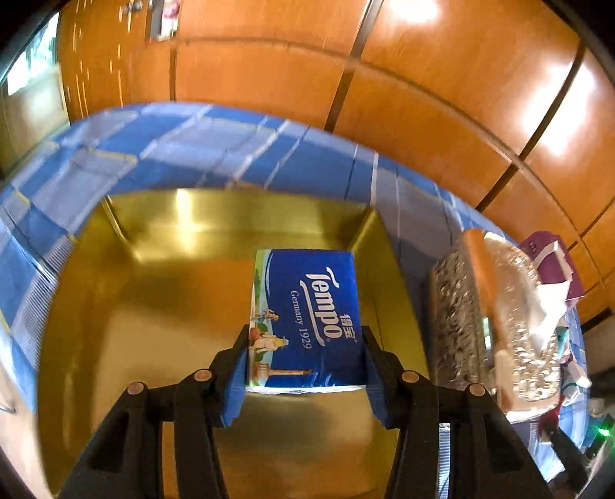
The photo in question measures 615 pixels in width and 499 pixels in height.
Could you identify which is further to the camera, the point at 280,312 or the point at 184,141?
the point at 184,141

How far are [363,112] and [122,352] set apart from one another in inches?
19.07

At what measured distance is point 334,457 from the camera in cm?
13.4

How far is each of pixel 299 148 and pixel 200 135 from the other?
0.539ft

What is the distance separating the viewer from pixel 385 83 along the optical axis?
29.7cm

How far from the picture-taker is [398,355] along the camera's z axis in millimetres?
163

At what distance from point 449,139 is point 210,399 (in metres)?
0.498

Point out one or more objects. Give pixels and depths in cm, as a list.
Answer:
- open gold box (154, 306): 16.8 cm
- blue tissue pack (307, 315): 10.5 cm

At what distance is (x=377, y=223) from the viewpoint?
0.208 metres

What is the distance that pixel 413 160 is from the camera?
40.1 cm

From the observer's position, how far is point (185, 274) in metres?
0.190

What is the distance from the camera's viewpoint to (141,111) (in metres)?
0.348

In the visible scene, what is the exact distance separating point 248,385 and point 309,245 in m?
0.165

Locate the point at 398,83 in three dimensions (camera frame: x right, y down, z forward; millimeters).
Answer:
(158, -316, 290)

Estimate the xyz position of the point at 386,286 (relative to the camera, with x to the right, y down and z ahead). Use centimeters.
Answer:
(6.9, 1.5, 19.1)

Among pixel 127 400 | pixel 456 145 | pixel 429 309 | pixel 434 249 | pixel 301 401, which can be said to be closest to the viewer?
pixel 127 400

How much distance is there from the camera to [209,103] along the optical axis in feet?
1.277

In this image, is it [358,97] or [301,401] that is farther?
[358,97]
